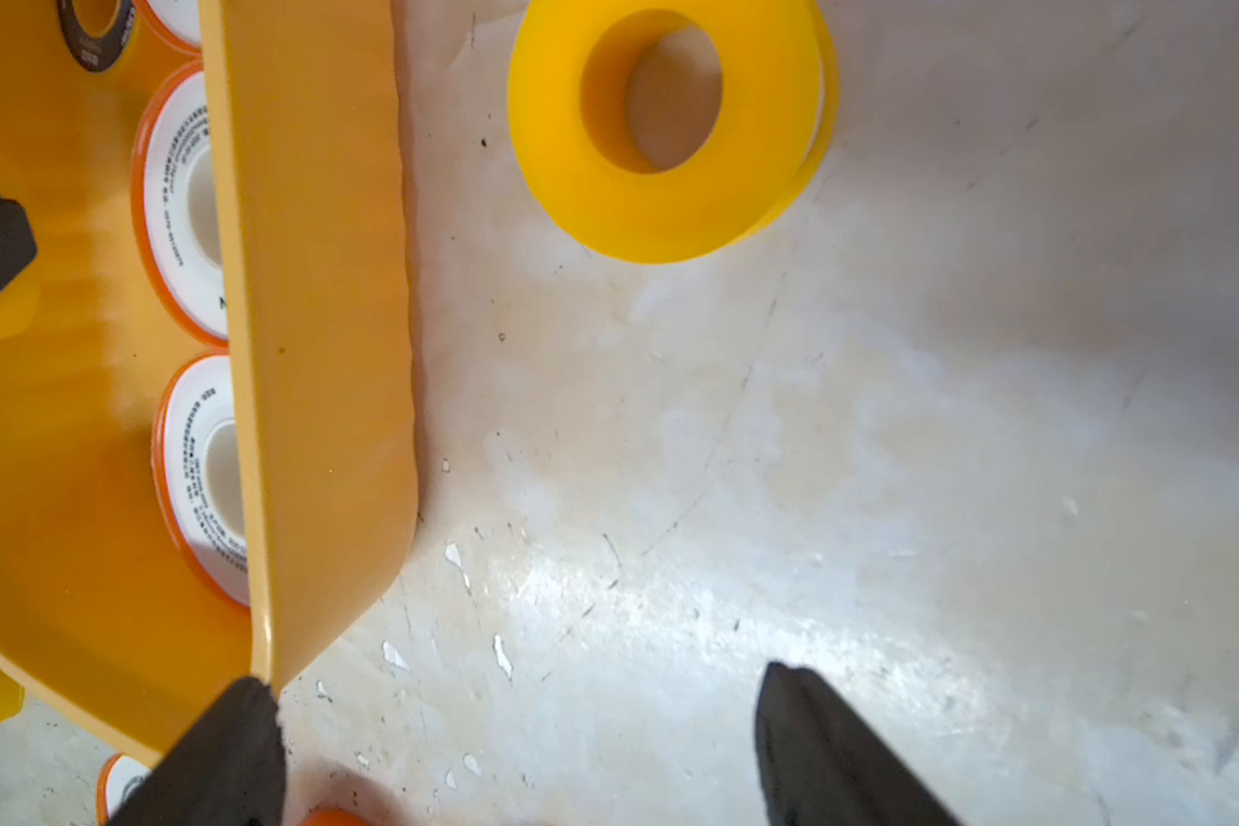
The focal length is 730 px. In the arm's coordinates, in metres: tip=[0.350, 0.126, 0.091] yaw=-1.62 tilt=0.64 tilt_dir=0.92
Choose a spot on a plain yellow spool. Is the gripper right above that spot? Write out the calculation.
Plain yellow spool: pixel (546, 147)
Going straight down, the gripper lands at: (716, 513)
Error right in the image: about -0.028 m
Error up in the image: about 0.074 m
Image right, in the arm's axes = (cos(yaw), sin(yaw)) = (cos(-1.62), sin(-1.62)) = (-0.049, -0.999)
Image up, in the arm's axes = (-sin(yaw), cos(yaw)) = (0.999, -0.049)
Move = error right * image right + error up * image up = -0.028 * (-0.049, -0.999) + 0.074 * (0.999, -0.049) = (0.075, 0.024) m
Target = tip + move = (0.350, 0.126) + (0.075, 0.024) = (0.425, 0.150) m
Distance to move = sqrt(0.075^2 + 0.024^2) = 0.079 m
Lined up (within 0.02 m)? 0.079 >= 0.02, so no
